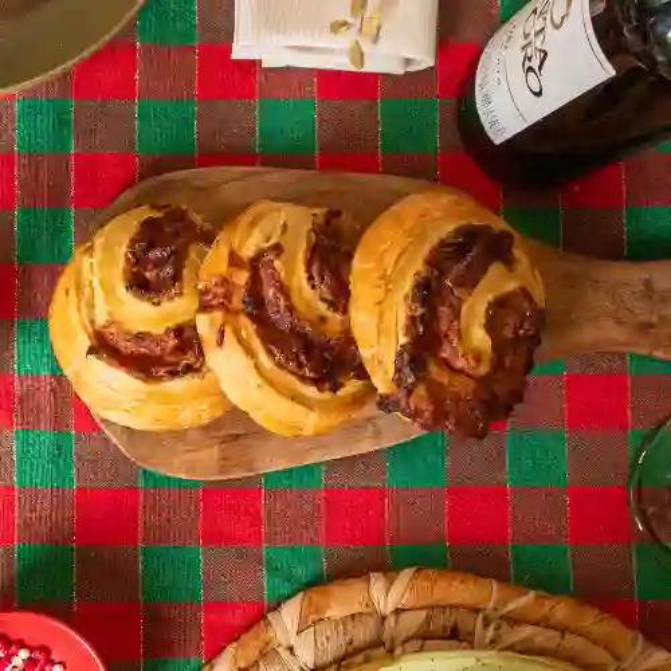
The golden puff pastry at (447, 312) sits 0.726m from the camera.
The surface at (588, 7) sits 0.677m from the camera.
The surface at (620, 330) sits 0.818m from the camera.
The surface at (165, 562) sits 0.832m from the camera.
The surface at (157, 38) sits 0.833m from the camera.
